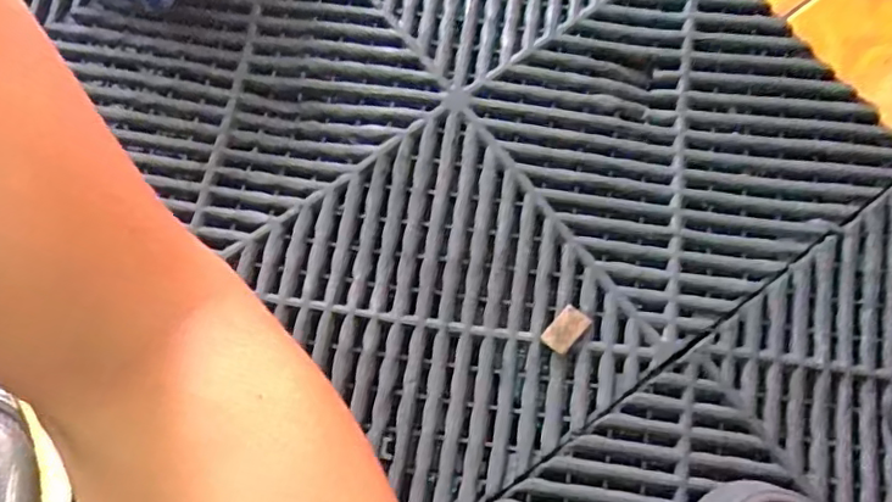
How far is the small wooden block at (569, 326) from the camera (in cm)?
40.0
